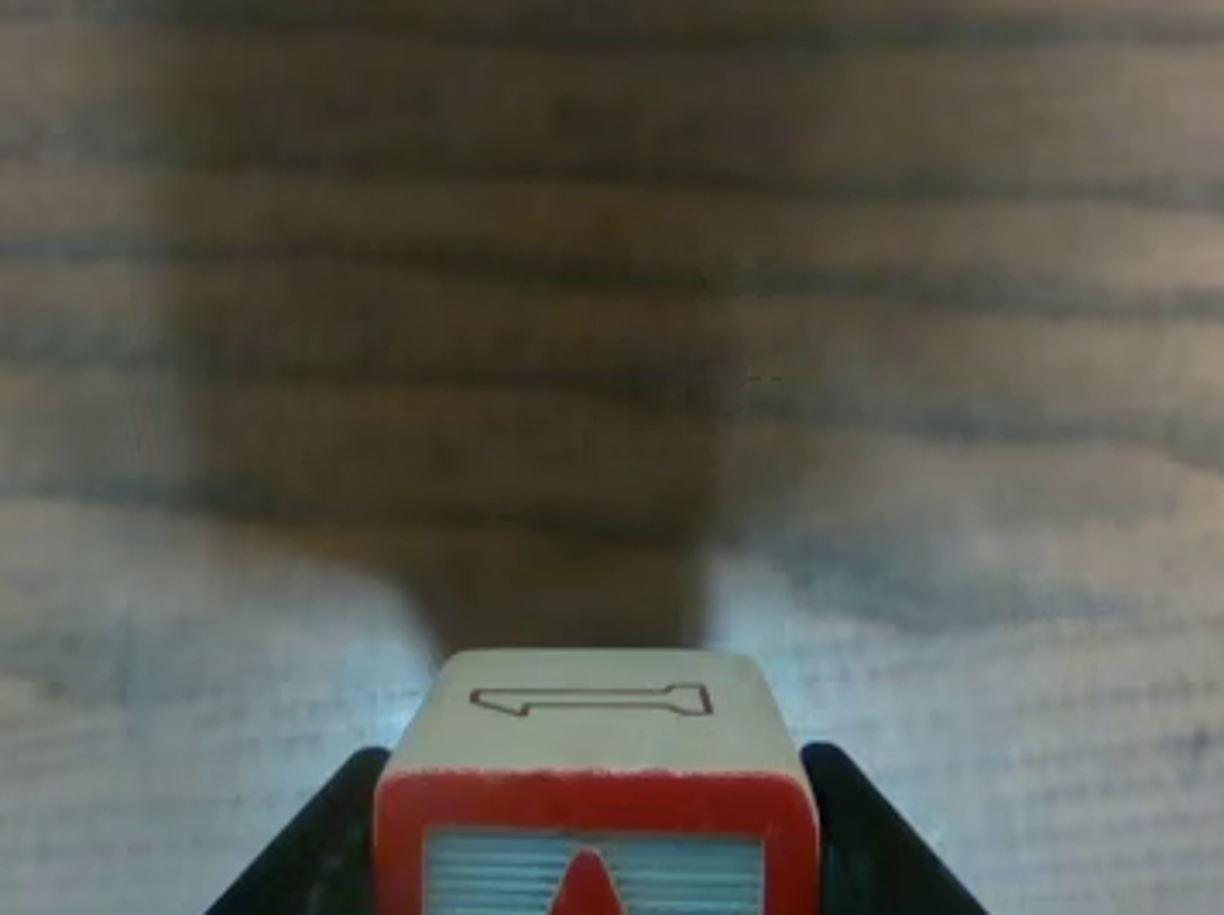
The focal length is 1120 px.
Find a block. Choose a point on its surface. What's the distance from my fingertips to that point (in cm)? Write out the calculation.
Where the fingertips would meet: at (562, 816), depth ~ 9.5 cm
Block: at (591, 793), depth ~ 7.0 cm
Forward = object depth - fingertip depth = 7.0 - 9.5 = -2.5 cm
Right of the fingertips ~ 0.2 cm
Down from the fingertips ~ -1.0 cm
Total distance = sqrt(forward**2 + right**2 + down**2) = sqrt((-2.5)**2 + 0.2**2 + (-1.0)**2) = 2.7 cm
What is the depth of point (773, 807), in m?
0.071
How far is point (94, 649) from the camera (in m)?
0.115
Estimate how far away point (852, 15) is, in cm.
10.7
